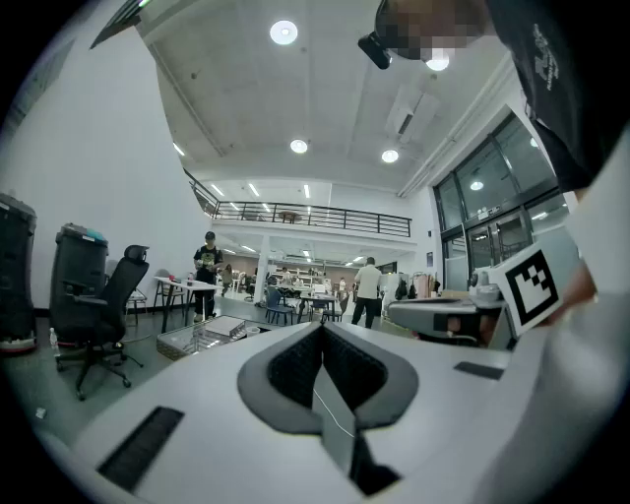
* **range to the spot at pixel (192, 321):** 198.9 centimetres
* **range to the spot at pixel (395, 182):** 535.9 centimetres
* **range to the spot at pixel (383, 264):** 699.4 centimetres
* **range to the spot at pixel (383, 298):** 566.5 centimetres
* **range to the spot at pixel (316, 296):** 251.4 centimetres
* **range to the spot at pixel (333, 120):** 388.5 centimetres
